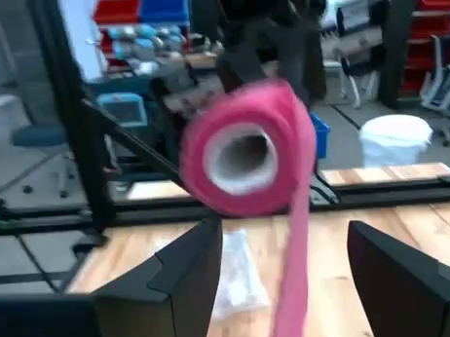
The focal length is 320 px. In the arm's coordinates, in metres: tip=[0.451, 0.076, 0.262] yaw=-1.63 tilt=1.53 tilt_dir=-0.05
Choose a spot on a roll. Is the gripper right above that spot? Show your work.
Roll: pixel (248, 140)
Where the gripper would land: (288, 231)
Gap right in the image ≈ -0.010 m
Gap up in the image ≈ 0.002 m
Image right, in the arm's axes = (cos(yaw), sin(yaw)) = (cos(-1.63), sin(-1.63)) = (-0.059, -0.998)
Image up, in the arm's axes = (-sin(yaw), cos(yaw)) = (0.998, -0.059)
Move = gap right × image right + gap up × image up = -0.010 × (-0.059, -0.998) + 0.002 × (0.998, -0.059) = (0.003, 0.010) m
Goal = tip + move = (0.451, 0.076) + (0.003, 0.010) = (0.454, 0.086) m
Distance to move = √(0.003² + 0.010²) = 0.010 m
Lined up (within 0.02 m)? 0.010 < 0.02, so yes
